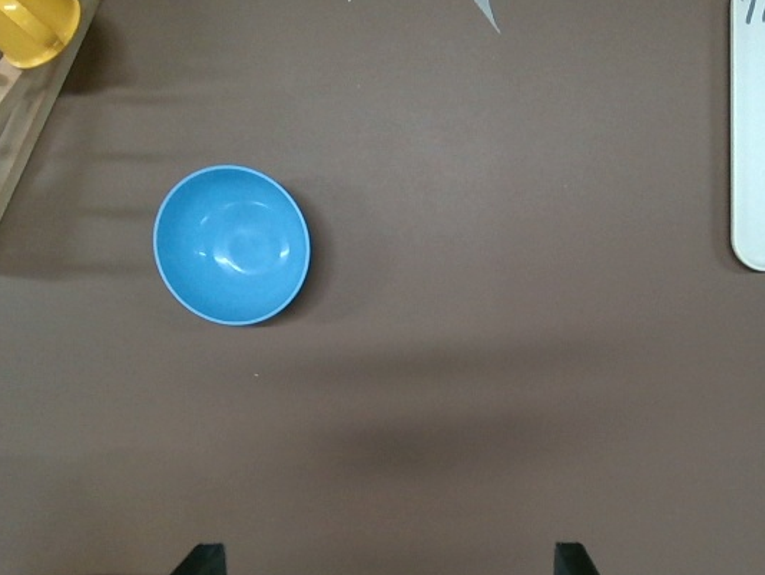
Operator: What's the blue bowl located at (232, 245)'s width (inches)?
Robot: 5.1 in
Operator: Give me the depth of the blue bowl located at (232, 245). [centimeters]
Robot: 51.2 cm
